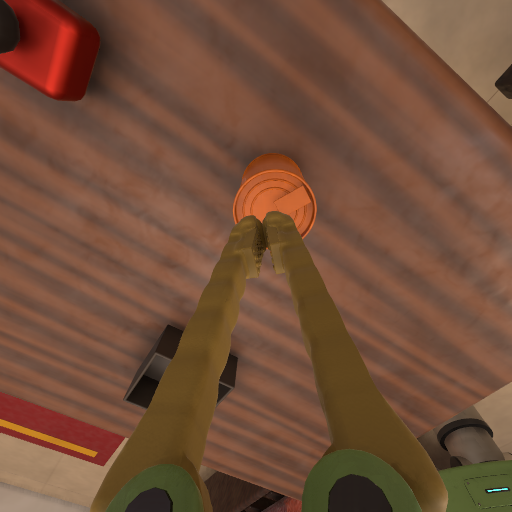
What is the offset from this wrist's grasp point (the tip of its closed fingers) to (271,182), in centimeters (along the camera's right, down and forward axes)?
(0.6, -3.8, 2.4)

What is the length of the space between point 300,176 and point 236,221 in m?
0.058

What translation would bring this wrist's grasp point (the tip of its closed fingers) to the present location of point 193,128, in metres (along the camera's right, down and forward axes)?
(-0.063, -0.104, 0.083)

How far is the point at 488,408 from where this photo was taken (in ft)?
5.413

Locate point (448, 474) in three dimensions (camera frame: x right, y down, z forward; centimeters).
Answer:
(43.9, 49.9, 62.9)

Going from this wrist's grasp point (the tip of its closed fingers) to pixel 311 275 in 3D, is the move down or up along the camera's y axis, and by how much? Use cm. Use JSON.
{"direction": "down", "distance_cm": 2.1}

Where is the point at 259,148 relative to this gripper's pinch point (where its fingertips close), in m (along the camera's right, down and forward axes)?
(-0.002, -0.088, 0.089)

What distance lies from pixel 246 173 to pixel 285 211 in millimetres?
57

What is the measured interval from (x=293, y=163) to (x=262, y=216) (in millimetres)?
77

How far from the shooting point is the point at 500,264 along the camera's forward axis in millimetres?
311

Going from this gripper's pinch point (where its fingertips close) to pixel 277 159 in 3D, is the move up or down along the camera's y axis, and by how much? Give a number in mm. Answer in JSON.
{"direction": "up", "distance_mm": 68}

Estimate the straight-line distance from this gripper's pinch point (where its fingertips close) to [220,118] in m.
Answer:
0.141

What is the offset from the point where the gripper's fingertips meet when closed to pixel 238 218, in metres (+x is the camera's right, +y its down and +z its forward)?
(-0.019, -0.015, 0.037)

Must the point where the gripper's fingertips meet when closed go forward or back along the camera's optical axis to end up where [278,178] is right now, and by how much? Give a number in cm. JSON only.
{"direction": "forward", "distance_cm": 2.2}

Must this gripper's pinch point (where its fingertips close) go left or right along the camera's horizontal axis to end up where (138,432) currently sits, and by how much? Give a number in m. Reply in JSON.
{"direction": "left", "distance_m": 0.032}

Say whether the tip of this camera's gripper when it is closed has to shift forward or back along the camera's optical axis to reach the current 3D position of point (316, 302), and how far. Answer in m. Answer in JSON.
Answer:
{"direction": "back", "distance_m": 0.082}

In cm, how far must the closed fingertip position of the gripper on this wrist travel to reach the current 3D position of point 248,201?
4.2

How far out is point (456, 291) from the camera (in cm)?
33.0

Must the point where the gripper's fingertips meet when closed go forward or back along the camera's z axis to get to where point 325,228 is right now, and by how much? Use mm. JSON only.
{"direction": "forward", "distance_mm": 125}

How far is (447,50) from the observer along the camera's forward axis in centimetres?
86.2
